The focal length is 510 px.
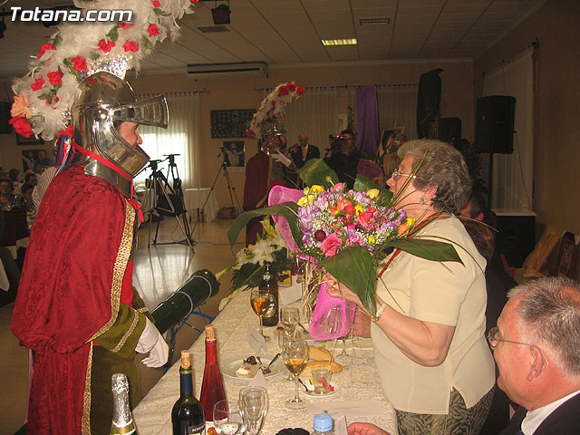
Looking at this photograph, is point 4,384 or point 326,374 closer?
point 326,374

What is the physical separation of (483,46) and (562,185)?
15.2 feet

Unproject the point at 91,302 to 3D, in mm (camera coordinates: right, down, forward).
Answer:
(-617, 263, 1581)

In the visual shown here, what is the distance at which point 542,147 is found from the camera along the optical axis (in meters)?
6.87

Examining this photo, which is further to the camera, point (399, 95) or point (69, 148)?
point (399, 95)

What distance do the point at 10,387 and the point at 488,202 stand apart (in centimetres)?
703

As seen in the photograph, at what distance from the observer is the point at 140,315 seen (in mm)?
1776

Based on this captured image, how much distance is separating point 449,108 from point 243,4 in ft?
20.1

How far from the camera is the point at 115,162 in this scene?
1863mm

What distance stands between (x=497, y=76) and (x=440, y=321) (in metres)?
8.60

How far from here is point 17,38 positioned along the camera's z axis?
8.46 metres

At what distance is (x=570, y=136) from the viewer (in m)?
5.97

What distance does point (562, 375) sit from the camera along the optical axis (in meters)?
1.10

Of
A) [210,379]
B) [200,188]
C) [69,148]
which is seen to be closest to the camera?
[210,379]

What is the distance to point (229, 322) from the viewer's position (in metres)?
2.32

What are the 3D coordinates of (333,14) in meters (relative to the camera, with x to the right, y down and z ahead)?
(0.63, -2.92, 7.31)

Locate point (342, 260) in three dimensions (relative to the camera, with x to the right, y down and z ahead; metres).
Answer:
(0.14, 0.11, 1.34)

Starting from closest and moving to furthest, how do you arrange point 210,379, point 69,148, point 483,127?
point 210,379, point 69,148, point 483,127

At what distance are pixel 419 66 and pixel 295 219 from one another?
10.6 m

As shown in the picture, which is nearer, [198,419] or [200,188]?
[198,419]

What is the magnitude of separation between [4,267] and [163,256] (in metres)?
2.91

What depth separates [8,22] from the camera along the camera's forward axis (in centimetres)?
732

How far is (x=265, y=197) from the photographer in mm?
6367
